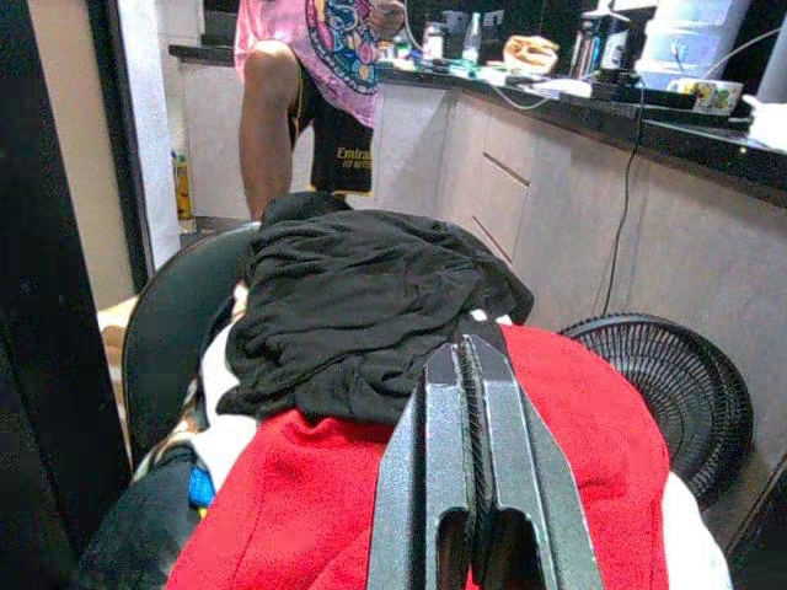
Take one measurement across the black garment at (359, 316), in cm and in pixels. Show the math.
True size ≈ 18.8 cm
Edges: (247, 311), (493, 323)
Apparent size = sqrt((493 - 247)^2 + (323 - 311)^2) = 246 px
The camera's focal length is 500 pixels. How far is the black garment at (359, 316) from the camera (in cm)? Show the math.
Depth = focal length * true size / apparent size = 500 * 18.8 / 246 = 38.2 cm
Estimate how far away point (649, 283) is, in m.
0.821
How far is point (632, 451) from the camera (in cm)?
27.7
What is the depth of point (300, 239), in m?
0.409
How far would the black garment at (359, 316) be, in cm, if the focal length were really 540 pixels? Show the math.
Depth = focal length * true size / apparent size = 540 * 18.8 / 246 = 41.3 cm
